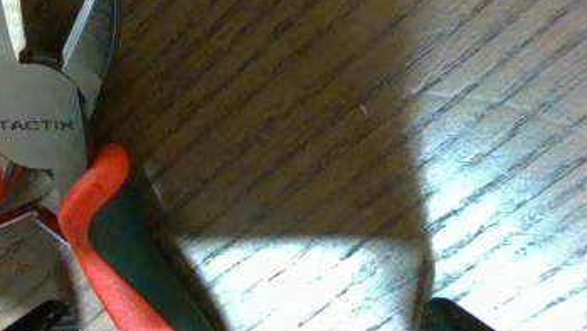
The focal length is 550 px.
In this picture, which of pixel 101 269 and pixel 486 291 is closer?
pixel 101 269

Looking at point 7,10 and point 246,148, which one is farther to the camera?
point 246,148

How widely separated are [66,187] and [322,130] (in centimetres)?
3.9

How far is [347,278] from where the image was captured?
0.321ft

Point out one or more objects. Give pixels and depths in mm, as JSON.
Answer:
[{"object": "side cutters", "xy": [34, 131], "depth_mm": 71}]

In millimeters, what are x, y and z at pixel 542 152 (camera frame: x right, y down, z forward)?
(39, -2, 89)

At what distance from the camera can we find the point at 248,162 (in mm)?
86

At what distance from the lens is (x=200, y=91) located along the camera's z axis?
80mm

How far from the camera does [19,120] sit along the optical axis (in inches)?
2.74

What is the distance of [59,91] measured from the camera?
6.8 cm

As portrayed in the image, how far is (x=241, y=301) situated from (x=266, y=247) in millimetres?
13

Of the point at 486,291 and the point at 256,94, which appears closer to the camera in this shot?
the point at 256,94

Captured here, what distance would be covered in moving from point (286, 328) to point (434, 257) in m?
0.030

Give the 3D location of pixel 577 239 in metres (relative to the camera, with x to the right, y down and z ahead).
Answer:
(0.048, 0.012, 0.098)

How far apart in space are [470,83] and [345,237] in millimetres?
32

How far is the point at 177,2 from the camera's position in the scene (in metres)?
0.074

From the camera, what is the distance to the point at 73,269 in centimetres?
9.2

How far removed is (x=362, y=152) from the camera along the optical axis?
0.087m
